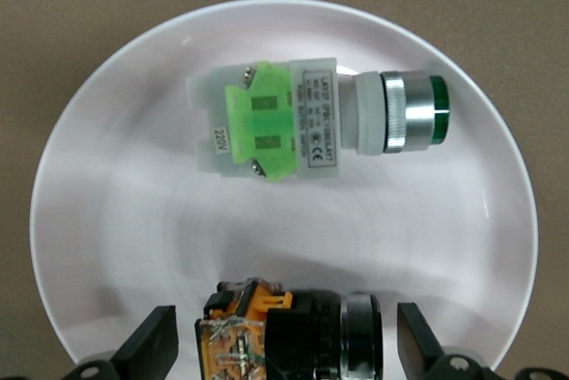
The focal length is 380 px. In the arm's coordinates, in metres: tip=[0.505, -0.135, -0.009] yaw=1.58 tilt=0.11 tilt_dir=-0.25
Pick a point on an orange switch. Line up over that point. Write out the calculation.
Orange switch: at (289, 341)
Spot straight below the gripper: (286, 310)
Offset right in the picture ~ 0.004 m
Offset up in the picture ~ 0.007 m (as if seen from straight overhead; perspective puts the point's pixel below the landing spot)
Picture right, in the arm's axes = (cos(yaw), sin(yaw)) = (cos(1.58), sin(1.58)) = (-0.009, 1.000)
Picture up, in the arm's axes = (-sin(yaw), cos(yaw)) = (-1.000, -0.009)
Move = offset right * picture right + offset up * picture up = 0.004 * (-0.009, 1.000) + 0.007 * (-1.000, -0.009) = (-0.007, 0.004) m
Goal = tip + move = (0.505, -0.135) + (-0.007, 0.004) = (0.498, -0.131) m
Length of the move = sqrt((-0.007)**2 + 0.004**2) = 0.008 m
Lined up before moving (within 0.02 m)? 0.008 < 0.02, so yes
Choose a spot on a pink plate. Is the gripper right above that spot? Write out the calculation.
Pink plate: at (115, 232)
Spot straight below the gripper: (286, 310)
Offset right in the picture ~ -0.069 m
Offset up in the picture ~ 0.039 m
Picture right, in the arm's axes = (cos(yaw), sin(yaw)) = (cos(1.58), sin(1.58)) = (-0.009, 1.000)
Picture up, in the arm's axes = (-sin(yaw), cos(yaw)) = (-1.000, -0.009)
Move = offset right * picture right + offset up * picture up = -0.069 * (-0.009, 1.000) + 0.039 * (-1.000, -0.009) = (-0.038, -0.069) m
Goal = tip + move = (0.505, -0.135) + (-0.038, -0.069) = (0.467, -0.204) m
Length of the move = sqrt((-0.038)**2 + (-0.069)**2) = 0.079 m
Lined up (within 0.02 m)? 0.079 >= 0.02, so no
